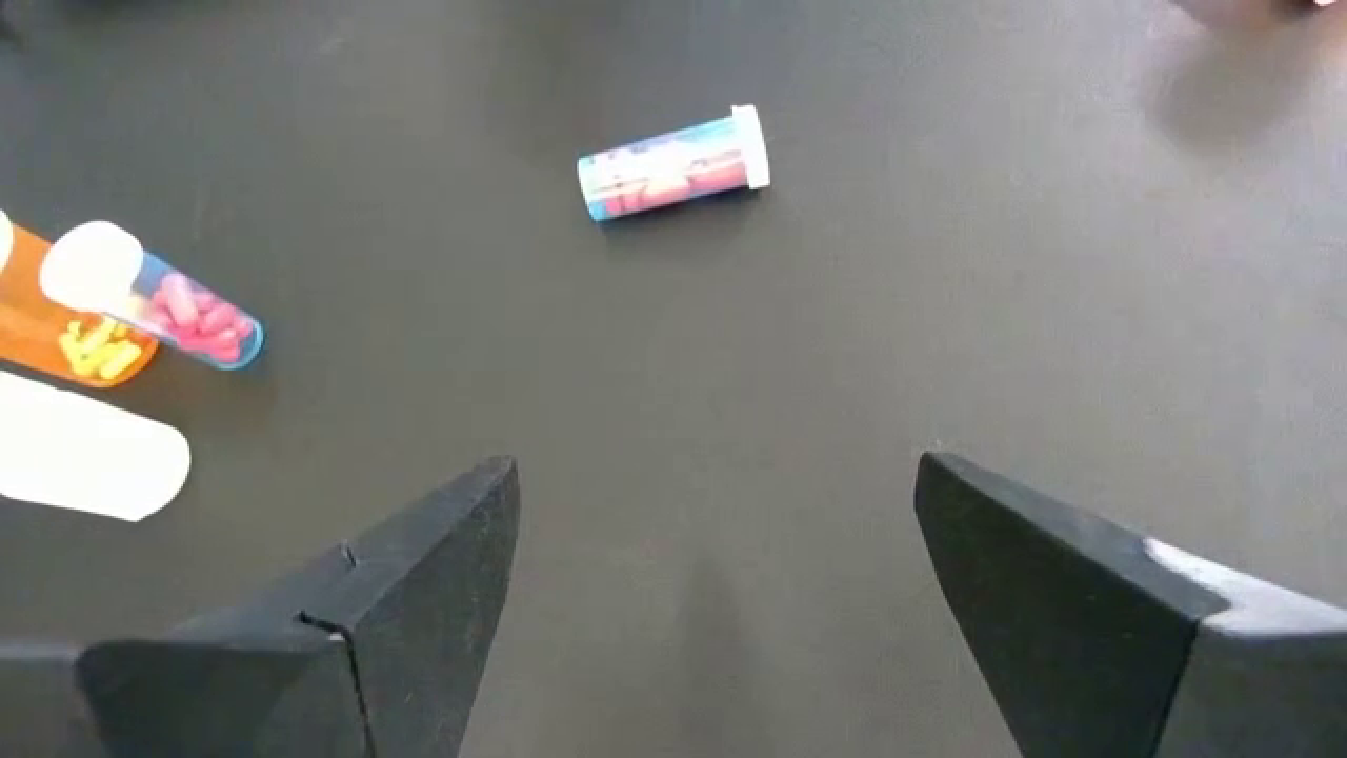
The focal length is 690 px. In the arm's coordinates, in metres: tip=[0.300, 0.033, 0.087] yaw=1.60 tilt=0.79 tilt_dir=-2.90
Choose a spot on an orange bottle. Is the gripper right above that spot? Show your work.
Orange bottle: at (57, 340)
Spot straight below the gripper: (776, 570)
Gap right in the image ≈ -0.241 m
Gap up in the image ≈ 0.079 m
Image right, in the arm's axes = (cos(yaw), sin(yaw)) = (cos(1.60), sin(1.60)) = (-0.029, 1.000)
Image up, in the arm's axes = (-sin(yaw), cos(yaw)) = (-1.000, -0.029)
Move = gap right × image right + gap up × image up = -0.241 × (-0.029, 1.000) + 0.079 × (-1.000, -0.029) = (-0.072, -0.243) m
Goal = tip + move = (0.300, 0.033) + (-0.072, -0.243) = (0.228, -0.210) m
Length of the move = √((-0.072)² + (-0.243)²) = 0.253 m
Lined up (within 0.02 m)? 0.253 ≥ 0.02, so no
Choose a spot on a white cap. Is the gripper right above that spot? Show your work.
White cap: at (95, 255)
Spot straight below the gripper: (776, 570)
Gap right in the image ≈ -0.189 m
Gap up in the image ≈ 0.086 m
Image right, in the arm's axes = (cos(yaw), sin(yaw)) = (cos(1.60), sin(1.60)) = (-0.029, 1.000)
Image up, in the arm's axes = (-sin(yaw), cos(yaw)) = (-1.000, -0.029)
Move = gap right × image right + gap up × image up = -0.189 × (-0.029, 1.000) + 0.086 × (-1.000, -0.029) = (-0.081, -0.191) m
Goal = tip + move = (0.300, 0.033) + (-0.081, -0.191) = (0.219, -0.158) m
Length of the move = √((-0.081)² + (-0.191)²) = 0.207 m
Lined up (within 0.02 m)? 0.207 ≥ 0.02, so no
